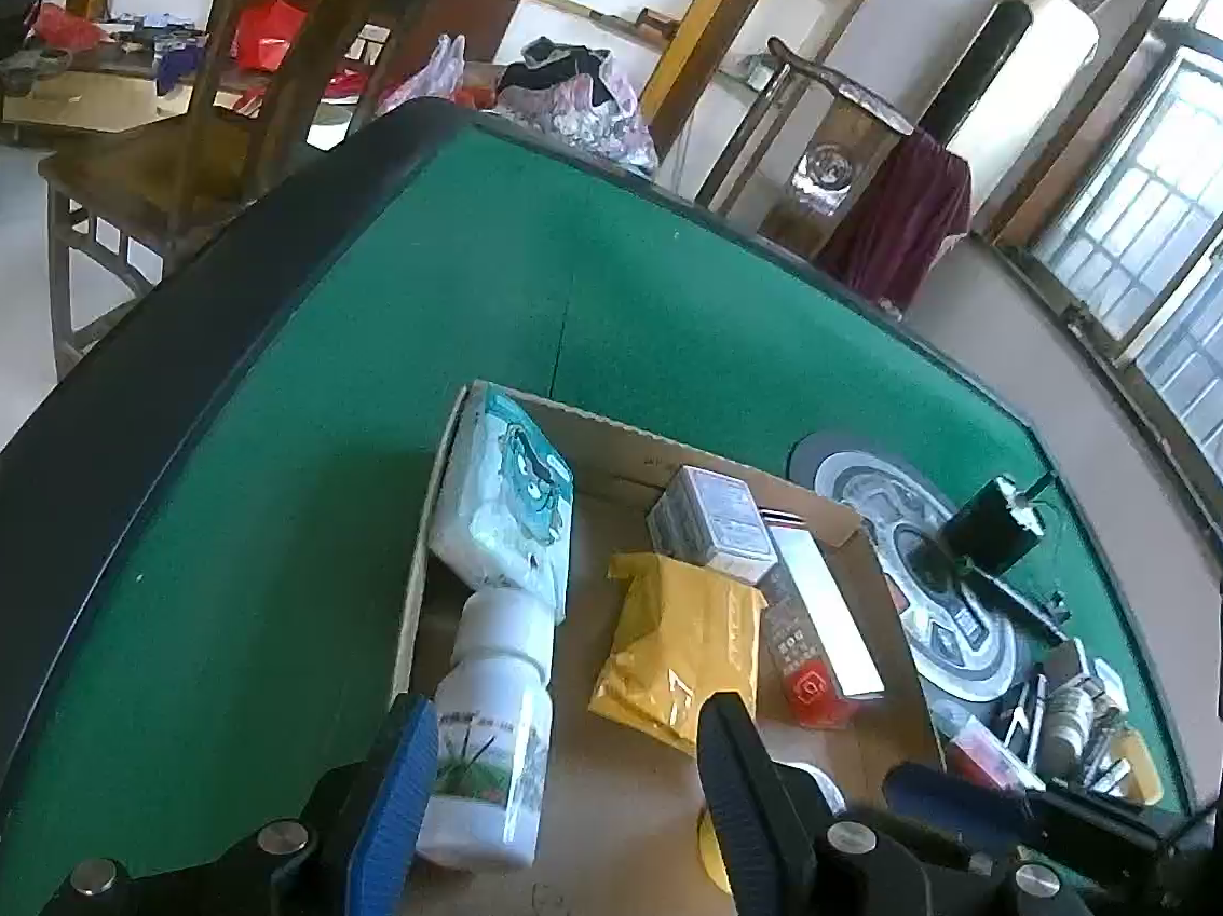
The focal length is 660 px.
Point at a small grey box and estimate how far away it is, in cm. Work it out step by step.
Position in the image: (709, 517)
Edge pixels: (655, 501), (772, 541)
Apparent size = √((772 − 655)² + (541 − 501)²) = 124 px
Real size ≈ 4.9 cm
Depth = focal length × real size ÷ apparent size = 660 × 4.9 ÷ 124 = 26.1 cm
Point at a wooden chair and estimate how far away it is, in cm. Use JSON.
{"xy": [233, 117], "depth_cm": 82.9}
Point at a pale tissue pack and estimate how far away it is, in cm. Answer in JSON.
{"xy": [511, 493], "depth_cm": 20.8}
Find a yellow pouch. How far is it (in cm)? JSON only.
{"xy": [683, 645], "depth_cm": 20.8}
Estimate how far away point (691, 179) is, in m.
1.770
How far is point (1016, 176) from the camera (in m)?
1.353
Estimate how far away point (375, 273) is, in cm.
31.6
